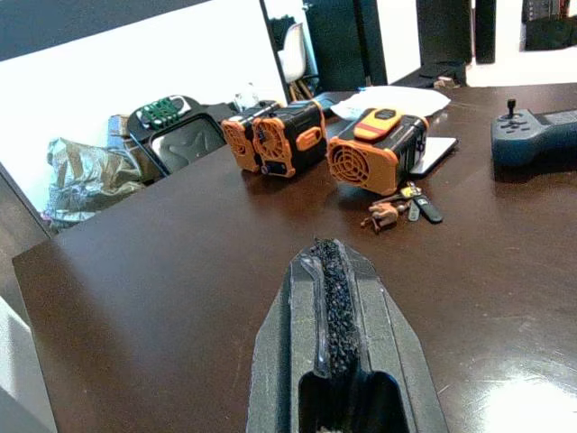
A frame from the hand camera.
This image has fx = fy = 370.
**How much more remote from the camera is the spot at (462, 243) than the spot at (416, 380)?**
Around 234 millimeters.

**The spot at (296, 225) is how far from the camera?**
Around 395 millimeters.

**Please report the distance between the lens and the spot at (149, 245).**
Around 460 millimeters.

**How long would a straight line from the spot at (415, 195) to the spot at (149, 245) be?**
Around 322 millimeters.

